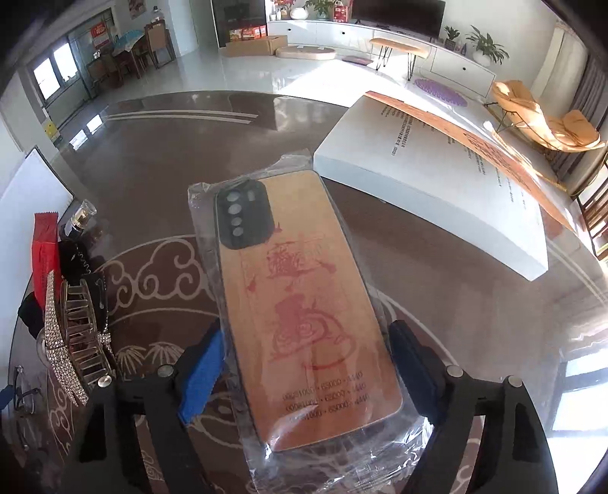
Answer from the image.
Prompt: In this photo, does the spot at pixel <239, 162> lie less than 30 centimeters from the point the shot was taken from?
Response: yes

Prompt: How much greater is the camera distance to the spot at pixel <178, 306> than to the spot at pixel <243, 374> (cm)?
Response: 2.6 centimeters

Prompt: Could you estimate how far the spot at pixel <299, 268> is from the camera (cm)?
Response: 11.9 centimeters

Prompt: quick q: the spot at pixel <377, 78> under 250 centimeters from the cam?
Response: yes

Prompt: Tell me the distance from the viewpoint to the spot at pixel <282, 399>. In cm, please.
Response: 9.1 centimeters

